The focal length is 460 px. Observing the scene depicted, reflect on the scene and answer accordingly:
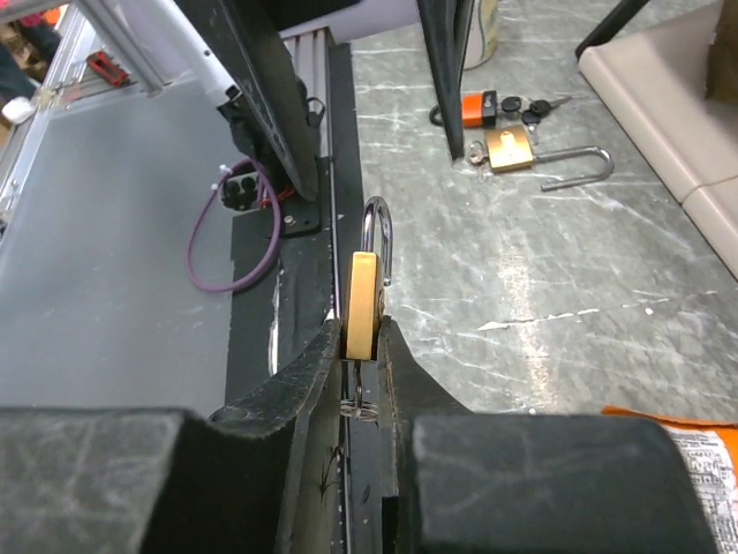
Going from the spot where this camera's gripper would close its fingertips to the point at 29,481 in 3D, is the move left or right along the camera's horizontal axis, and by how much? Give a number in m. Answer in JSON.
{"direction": "left", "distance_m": 0.019}

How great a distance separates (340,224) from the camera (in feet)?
1.765

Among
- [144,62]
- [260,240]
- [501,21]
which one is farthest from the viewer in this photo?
[144,62]

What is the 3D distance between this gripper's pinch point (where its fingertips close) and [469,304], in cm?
31.7

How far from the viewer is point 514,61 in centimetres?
59.9

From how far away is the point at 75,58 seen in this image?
0.879m

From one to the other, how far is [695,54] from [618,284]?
29.4 centimetres

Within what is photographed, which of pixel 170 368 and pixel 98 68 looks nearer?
pixel 170 368

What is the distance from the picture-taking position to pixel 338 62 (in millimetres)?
689

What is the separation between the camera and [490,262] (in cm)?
46.7

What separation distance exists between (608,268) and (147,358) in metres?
0.495

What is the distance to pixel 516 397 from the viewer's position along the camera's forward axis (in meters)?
0.399

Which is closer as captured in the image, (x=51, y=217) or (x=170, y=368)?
(x=170, y=368)

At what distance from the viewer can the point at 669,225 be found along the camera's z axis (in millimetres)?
443

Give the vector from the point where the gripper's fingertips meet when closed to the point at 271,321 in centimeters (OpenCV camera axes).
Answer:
(-10.8, 3.2, 33.8)

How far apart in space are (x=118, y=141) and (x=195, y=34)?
0.384m

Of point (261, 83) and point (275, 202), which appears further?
point (275, 202)

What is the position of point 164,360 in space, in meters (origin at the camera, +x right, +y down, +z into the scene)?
(-0.234, 0.095, 0.495)

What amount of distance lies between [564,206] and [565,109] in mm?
143

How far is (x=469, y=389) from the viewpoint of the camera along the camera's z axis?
411 millimetres

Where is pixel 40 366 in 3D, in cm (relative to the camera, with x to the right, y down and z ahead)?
(-39.9, 10.9, 53.2)

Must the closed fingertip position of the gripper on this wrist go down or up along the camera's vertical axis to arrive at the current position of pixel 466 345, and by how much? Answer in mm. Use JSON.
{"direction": "down", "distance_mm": 49}

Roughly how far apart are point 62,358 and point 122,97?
47.5cm

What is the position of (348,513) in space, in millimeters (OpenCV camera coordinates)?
(-25, 205, 389)

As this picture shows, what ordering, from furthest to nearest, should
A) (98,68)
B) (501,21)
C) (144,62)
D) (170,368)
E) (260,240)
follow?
(98,68) → (144,62) → (501,21) → (260,240) → (170,368)

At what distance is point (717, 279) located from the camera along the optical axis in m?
0.407

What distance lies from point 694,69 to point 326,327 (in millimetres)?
563
